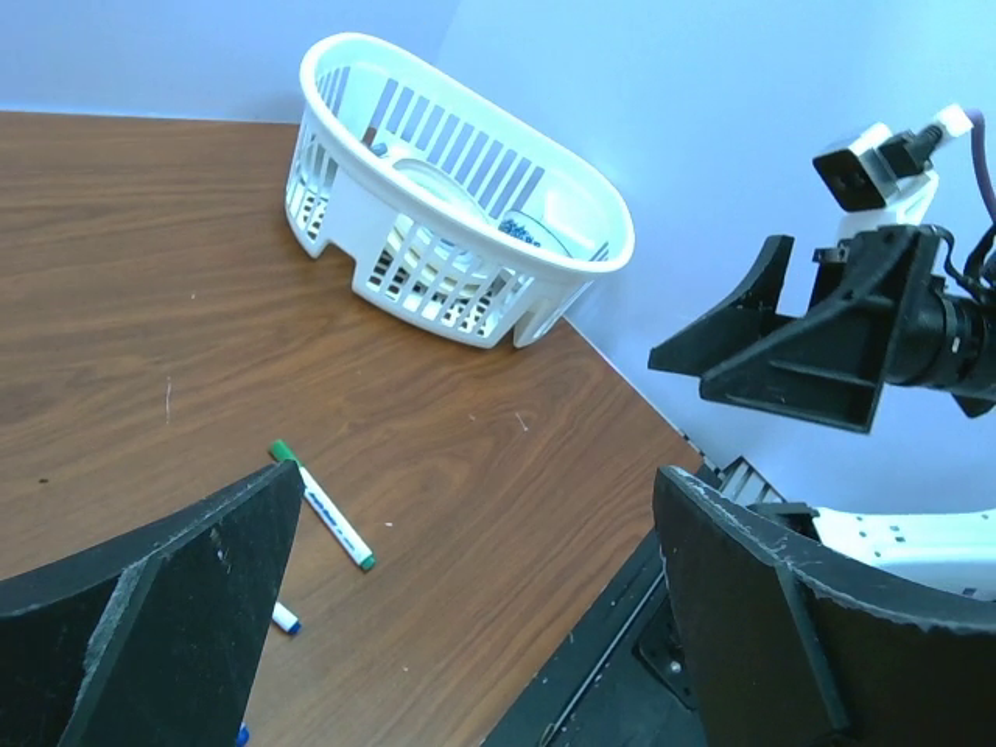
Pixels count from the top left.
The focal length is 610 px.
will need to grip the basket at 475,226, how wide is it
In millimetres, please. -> 317 mm or so.
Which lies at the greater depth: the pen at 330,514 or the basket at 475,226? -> The basket is further.
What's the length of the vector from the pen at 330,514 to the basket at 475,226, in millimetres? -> About 275 mm, straight-line.
